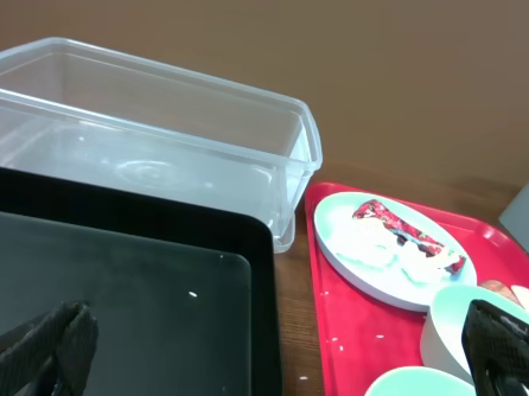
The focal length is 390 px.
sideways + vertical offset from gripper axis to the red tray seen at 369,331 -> 7.7 centimeters right, 18.5 centimeters down.
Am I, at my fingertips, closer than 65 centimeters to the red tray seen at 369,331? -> Yes.
